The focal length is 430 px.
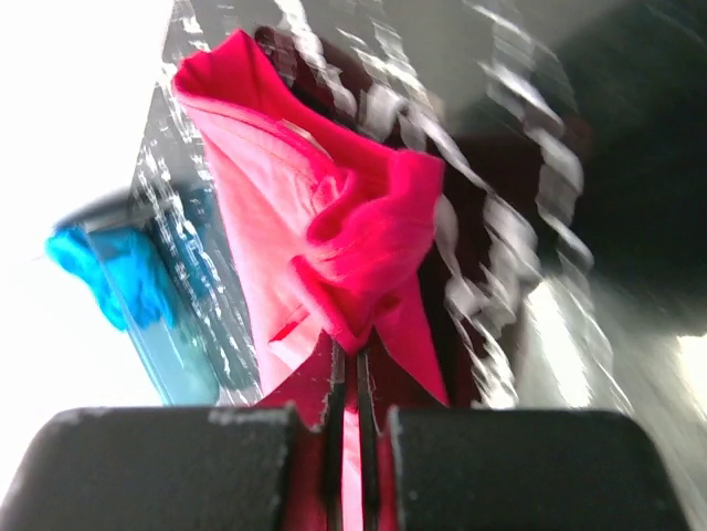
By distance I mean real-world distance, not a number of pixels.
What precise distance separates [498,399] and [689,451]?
63mm

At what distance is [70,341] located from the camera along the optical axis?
0.738 metres

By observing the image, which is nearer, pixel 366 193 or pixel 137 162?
pixel 366 193

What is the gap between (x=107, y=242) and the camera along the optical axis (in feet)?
1.942

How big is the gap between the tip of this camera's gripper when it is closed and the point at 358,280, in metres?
0.036

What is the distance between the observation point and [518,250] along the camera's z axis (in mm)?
132

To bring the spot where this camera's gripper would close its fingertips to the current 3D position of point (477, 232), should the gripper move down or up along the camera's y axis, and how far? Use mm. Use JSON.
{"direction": "up", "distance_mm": 32}

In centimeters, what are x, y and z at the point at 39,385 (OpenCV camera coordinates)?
(-52.9, 19.1, 71.0)

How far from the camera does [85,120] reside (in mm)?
355

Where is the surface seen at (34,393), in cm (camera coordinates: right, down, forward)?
(-53.3, 20.3, 70.6)

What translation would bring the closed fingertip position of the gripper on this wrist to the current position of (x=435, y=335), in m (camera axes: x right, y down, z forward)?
(0.035, 0.008, 0.033)

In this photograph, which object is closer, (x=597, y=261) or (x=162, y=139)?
(x=597, y=261)

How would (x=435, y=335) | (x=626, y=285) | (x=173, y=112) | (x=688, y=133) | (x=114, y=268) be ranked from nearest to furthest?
(x=688, y=133) < (x=626, y=285) < (x=435, y=335) < (x=173, y=112) < (x=114, y=268)

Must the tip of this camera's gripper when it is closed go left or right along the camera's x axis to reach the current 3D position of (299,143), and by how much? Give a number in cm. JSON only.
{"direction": "left", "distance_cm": 1.8}

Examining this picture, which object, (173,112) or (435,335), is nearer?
(435,335)

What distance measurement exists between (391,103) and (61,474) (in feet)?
0.464

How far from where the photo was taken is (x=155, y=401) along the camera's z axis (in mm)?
797

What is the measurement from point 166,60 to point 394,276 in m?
0.274

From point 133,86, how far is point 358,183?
0.296 m

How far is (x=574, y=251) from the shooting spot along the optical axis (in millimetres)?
117

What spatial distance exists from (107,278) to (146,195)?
0.174m

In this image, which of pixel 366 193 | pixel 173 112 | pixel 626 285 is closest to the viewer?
pixel 626 285

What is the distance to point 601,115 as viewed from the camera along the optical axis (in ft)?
0.323

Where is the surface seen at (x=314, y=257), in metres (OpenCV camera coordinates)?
(-0.012, -0.004, 0.117)

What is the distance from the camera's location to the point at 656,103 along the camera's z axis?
0.089 metres

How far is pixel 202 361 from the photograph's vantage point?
0.698m

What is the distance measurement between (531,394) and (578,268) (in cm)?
5.5
